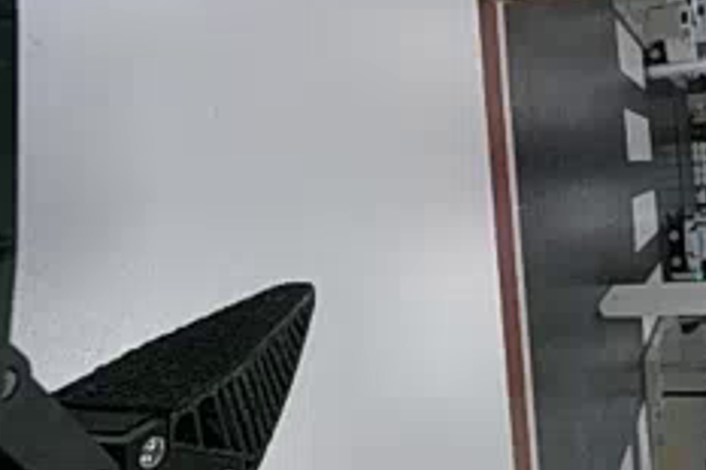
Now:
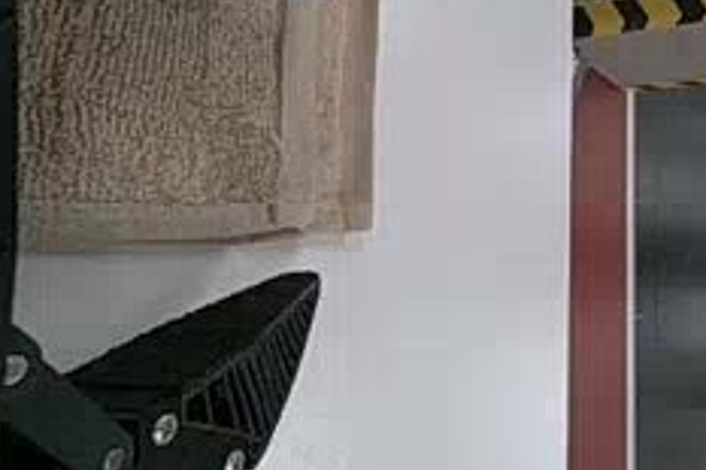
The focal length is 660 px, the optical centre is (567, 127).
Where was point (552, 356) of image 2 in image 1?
[484, 190]
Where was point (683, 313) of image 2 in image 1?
[561, 203]
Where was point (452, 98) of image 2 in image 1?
[422, 47]
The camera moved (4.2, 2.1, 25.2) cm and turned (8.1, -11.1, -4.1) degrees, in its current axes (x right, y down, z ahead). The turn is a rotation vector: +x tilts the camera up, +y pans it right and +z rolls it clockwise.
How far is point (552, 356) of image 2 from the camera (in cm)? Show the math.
Match in image 1: (484, 190)
Lens distortion: small
Corrected for the turn = (484, 190) rotated by (-8.1, 11.1, 4.1) degrees = (604, 284)
Disparity in y = 284 - 356 = -72 px
Pixels from centre = 284 - 127 = 157 px
Depth = (focal length * move down - pixels from centre * move ahead) / disparity = (660 * 2.1 - 157 * 25.2) / (-72) = (1386 - 3956.4) / (-72) = -2570.4 / (-72) = 35.7 cm
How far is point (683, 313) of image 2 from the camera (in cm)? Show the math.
Match in image 1: (561, 203)
Lens distortion: small
Corrected for the turn = (561, 203) rotated by (-8.1, 11.1, 4.1) degrees = (683, 306)
Disparity in y = 306 - 313 = -7 px, too small to triangulate
Depth: about 376.7 cm
